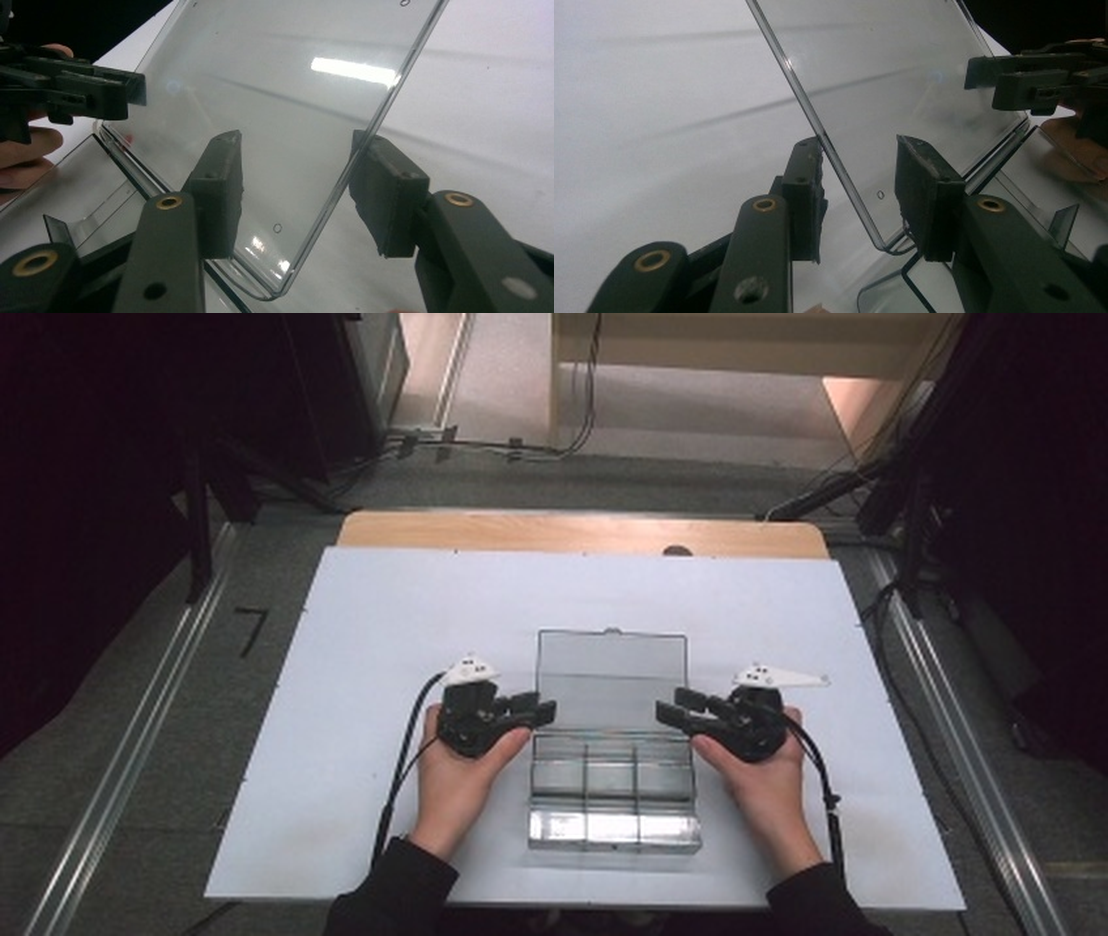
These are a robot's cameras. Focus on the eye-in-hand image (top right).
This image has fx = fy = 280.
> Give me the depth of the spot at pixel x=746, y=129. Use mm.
156 millimetres
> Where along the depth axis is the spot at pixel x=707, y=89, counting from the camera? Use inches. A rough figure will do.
6 inches
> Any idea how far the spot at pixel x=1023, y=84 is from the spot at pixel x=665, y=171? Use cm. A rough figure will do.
21 centimetres
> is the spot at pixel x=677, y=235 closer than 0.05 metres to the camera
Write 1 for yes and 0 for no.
0
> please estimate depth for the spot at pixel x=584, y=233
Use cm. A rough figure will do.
10 centimetres
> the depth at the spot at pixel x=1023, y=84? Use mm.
176 millimetres
